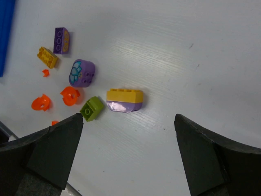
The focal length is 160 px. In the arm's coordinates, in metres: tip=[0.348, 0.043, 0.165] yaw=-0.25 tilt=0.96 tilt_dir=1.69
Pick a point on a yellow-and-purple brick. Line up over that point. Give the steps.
Yellow-and-purple brick: pixel (124, 100)
Where the gripper would land: (171, 107)
Gap right in the picture ≈ -0.077 m
Gap up in the picture ≈ 0.012 m
Picture right, in the arm's axes = (cos(yaw), sin(yaw)) = (cos(-0.25), sin(-0.25)) = (0.969, -0.247)
Picture up, in the arm's axes = (-sin(yaw), cos(yaw)) = (0.247, 0.969)
Move = gap right * picture right + gap up * picture up = -0.077 * (0.969, -0.247) + 0.012 * (0.247, 0.969) = (-0.072, 0.031) m
Target = tip + move = (0.348, 0.043) + (-0.072, 0.031) = (0.276, 0.074) m
Length of the move = sqrt((-0.072)^2 + 0.031^2) = 0.078 m
Lined up before the move (within 0.02 m)? 0.078 >= 0.02, so no
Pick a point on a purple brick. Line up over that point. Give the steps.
Purple brick: pixel (61, 40)
Where the gripper would land: (171, 107)
Gap right in the picture ≈ -0.259 m
Gap up in the picture ≈ 0.154 m
Picture right, in the arm's axes = (cos(yaw), sin(yaw)) = (cos(-0.25), sin(-0.25)) = (0.969, -0.247)
Picture up, in the arm's axes = (-sin(yaw), cos(yaw)) = (0.247, 0.969)
Move = gap right * picture right + gap up * picture up = -0.259 * (0.969, -0.247) + 0.154 * (0.247, 0.969) = (-0.213, 0.213) m
Target = tip + move = (0.348, 0.043) + (-0.213, 0.213) = (0.135, 0.256) m
Length of the move = sqrt((-0.213)^2 + 0.213^2) = 0.301 m
Lined up before the move (within 0.02 m)? 0.301 >= 0.02, so no
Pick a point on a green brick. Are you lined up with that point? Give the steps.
Green brick: pixel (91, 108)
Where the gripper would land: (171, 107)
Gap right in the picture ≈ -0.161 m
Gap up in the picture ≈ -0.007 m
Picture right, in the arm's axes = (cos(yaw), sin(yaw)) = (cos(-0.25), sin(-0.25)) = (0.969, -0.247)
Picture up, in the arm's axes = (-sin(yaw), cos(yaw)) = (0.247, 0.969)
Move = gap right * picture right + gap up * picture up = -0.161 * (0.969, -0.247) + (-0.007) * (0.247, 0.969) = (-0.158, 0.033) m
Target = tip + move = (0.348, 0.043) + (-0.158, 0.033) = (0.190, 0.076) m
Length of the move = sqrt((-0.158)^2 + 0.033^2) = 0.161 m
Lined up (within 0.02 m)? 0.161 >= 0.02, so no
